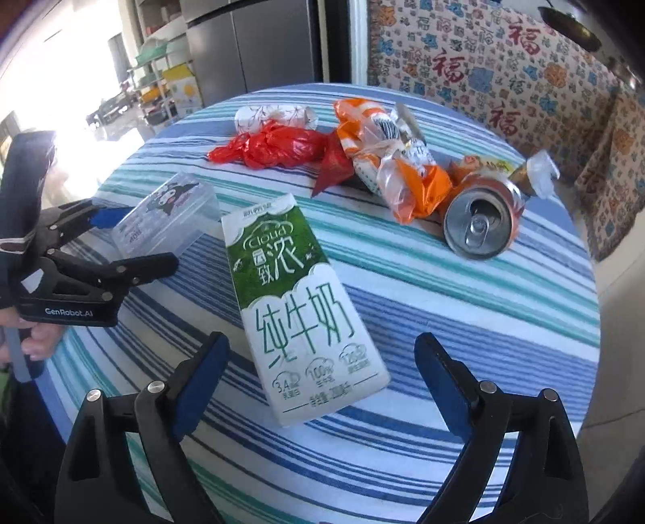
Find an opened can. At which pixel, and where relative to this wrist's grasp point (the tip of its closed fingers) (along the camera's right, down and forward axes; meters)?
[480, 220], offset (0.107, -0.068, 0.012)

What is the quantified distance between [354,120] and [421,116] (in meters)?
0.225

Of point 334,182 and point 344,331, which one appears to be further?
point 334,182

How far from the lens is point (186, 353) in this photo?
130 millimetres

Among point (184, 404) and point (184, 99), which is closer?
point (184, 404)

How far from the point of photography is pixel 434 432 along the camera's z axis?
0.100 meters

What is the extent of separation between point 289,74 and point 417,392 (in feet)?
3.839

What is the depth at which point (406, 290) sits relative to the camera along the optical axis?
14.8 cm

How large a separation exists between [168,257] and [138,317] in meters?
0.051

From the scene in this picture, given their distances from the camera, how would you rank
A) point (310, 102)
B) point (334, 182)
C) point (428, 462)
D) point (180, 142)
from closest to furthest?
point (428, 462) → point (334, 182) → point (180, 142) → point (310, 102)

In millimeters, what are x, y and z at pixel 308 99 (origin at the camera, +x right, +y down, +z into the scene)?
(-19, -271, 339)

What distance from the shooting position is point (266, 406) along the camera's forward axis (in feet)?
0.375

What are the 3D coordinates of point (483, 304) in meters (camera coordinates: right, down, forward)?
(0.108, 0.025, 0.138)

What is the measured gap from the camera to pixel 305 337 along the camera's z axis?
0.324 feet

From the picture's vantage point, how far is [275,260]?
0.119 meters

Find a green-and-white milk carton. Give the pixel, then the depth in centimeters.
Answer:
[298, 298], 10.8 centimeters

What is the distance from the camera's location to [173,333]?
0.450 ft

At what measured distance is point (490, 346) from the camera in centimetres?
12.2

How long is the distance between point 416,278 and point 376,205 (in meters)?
0.069
